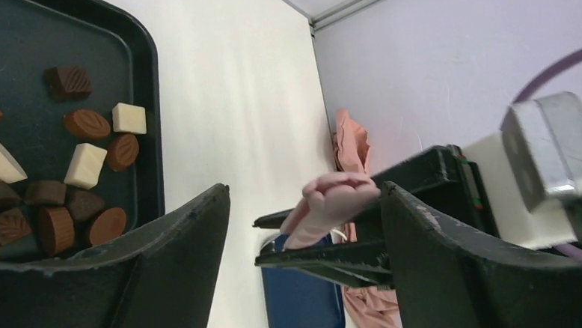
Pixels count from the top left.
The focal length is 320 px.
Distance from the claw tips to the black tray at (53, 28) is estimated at 12 in.
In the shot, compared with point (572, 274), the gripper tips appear higher.
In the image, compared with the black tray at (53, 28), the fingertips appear lower.
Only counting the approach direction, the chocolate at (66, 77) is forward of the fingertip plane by 6 in.
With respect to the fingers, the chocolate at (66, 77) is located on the left.
